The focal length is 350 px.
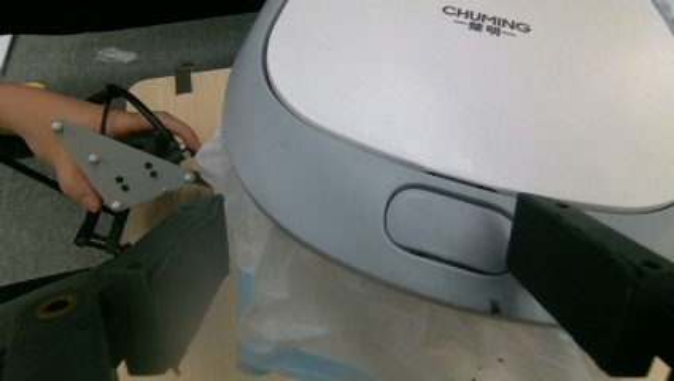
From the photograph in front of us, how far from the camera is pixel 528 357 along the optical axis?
0.111 m

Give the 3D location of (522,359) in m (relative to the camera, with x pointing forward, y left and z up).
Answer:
(0.113, -0.061, -0.056)

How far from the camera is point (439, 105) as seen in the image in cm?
12.2

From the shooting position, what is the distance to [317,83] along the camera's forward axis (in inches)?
4.89

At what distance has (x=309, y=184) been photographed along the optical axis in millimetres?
108

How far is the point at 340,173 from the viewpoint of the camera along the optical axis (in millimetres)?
108

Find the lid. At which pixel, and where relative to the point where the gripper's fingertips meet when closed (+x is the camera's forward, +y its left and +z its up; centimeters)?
(444, 135), offset (0.3, -2.7, 2.5)

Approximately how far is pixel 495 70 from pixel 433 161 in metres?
0.051

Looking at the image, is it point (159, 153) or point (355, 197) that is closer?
point (355, 197)

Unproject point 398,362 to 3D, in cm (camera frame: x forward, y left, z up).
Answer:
(13.2, -2.4, -6.6)

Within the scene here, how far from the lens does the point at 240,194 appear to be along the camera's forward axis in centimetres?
13.2

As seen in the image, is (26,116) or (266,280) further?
(26,116)

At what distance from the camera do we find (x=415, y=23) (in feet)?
0.459

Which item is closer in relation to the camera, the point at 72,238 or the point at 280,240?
the point at 280,240

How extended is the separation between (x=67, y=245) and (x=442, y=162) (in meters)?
1.225

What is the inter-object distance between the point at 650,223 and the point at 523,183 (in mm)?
40

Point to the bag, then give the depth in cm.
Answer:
(318, 316), 13.7 cm

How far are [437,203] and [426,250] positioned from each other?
0.048ft

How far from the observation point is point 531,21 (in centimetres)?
14.3
